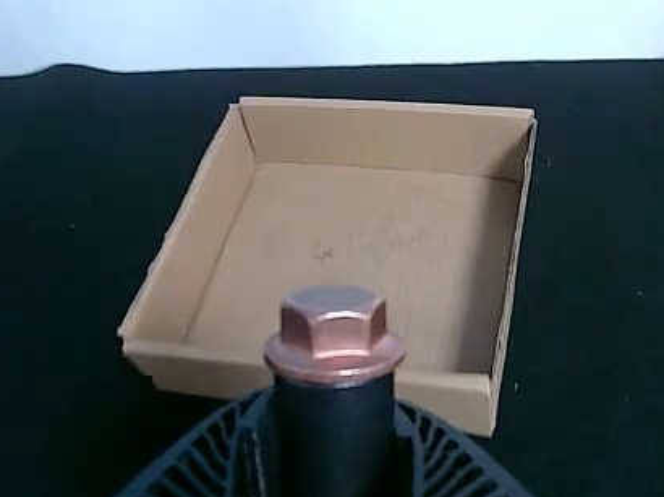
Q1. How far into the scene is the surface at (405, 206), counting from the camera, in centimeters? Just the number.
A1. 38.1

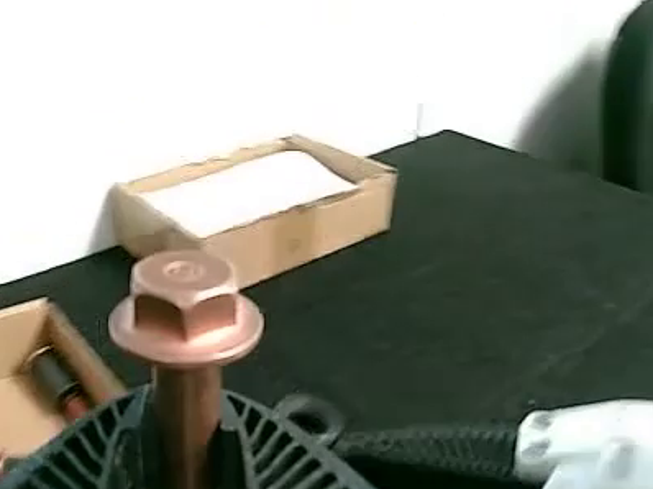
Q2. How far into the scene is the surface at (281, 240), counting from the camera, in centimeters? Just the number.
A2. 52.5

